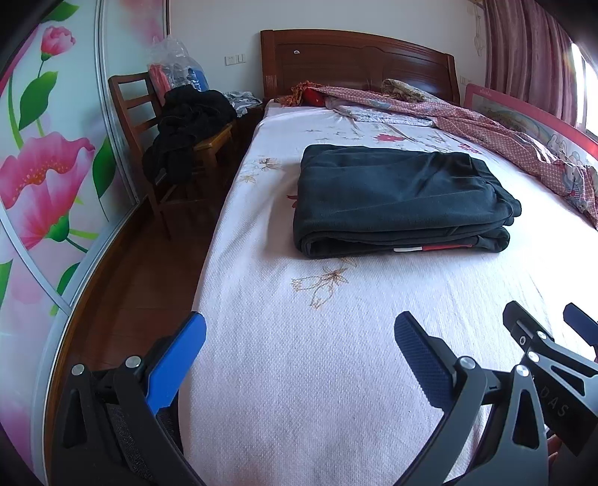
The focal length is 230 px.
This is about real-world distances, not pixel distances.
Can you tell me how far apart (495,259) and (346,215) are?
0.687ft

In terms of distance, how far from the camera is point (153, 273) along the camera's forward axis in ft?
2.969

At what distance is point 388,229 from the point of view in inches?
8.02

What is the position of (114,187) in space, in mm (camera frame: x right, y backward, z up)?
(-982, -894, 342)

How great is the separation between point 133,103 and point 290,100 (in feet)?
2.832

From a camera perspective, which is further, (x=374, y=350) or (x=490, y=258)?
(x=490, y=258)

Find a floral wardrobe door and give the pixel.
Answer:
[45,168]

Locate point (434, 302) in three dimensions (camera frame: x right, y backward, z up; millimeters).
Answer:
(124, -180, -47)

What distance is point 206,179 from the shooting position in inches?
33.59

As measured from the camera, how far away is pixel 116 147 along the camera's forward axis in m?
0.849

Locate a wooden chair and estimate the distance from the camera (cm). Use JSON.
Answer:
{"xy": [149, 123], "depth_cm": 76.5}

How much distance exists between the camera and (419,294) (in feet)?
0.615

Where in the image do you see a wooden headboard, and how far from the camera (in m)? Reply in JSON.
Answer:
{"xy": [355, 63], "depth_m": 1.328}

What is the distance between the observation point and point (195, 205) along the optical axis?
920 mm

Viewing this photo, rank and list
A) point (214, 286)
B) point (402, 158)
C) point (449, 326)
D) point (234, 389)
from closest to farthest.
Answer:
point (234, 389) → point (449, 326) → point (214, 286) → point (402, 158)

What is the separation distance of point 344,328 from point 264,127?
76.3cm

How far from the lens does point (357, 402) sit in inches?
4.98

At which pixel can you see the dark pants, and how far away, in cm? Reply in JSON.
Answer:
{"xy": [395, 197], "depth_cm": 23.2}

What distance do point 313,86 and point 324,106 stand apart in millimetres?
152

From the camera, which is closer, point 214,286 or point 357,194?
point 214,286

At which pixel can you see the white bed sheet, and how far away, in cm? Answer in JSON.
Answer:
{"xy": [299, 374], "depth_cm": 14.5}

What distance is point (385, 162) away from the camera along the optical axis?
313 mm
